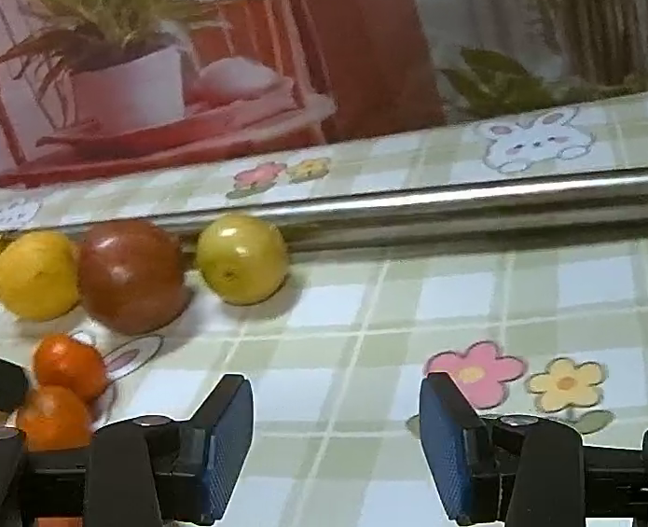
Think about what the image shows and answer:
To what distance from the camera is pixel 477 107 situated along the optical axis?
69.8cm

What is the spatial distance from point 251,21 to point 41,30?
257mm

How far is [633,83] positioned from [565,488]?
660 millimetres

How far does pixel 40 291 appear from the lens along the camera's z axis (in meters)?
0.394

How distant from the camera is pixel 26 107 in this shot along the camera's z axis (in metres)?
0.798

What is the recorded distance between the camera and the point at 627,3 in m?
0.594

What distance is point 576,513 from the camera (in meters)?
0.071

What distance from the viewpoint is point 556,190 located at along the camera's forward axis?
32.6 cm

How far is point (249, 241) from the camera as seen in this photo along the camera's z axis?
354 millimetres

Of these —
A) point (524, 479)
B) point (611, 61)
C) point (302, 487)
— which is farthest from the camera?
point (611, 61)

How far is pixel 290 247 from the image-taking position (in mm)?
395

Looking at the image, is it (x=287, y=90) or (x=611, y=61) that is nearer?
(x=611, y=61)

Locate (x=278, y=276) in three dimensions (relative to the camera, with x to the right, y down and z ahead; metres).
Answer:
(-0.024, 0.007, 0.362)

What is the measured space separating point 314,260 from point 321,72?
37.8 centimetres

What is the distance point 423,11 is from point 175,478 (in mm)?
629

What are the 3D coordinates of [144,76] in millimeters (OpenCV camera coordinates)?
(-202, -207, 745)

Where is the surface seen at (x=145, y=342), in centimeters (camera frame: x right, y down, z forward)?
(-9.7, 4.4, 37.1)

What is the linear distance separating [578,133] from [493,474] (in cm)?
37.4

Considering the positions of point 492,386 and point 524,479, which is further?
point 492,386

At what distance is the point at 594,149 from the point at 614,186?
97mm

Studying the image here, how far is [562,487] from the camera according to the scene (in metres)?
0.078

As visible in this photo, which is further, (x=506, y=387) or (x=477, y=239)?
(x=477, y=239)

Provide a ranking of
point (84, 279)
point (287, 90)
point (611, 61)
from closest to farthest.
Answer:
1. point (84, 279)
2. point (611, 61)
3. point (287, 90)
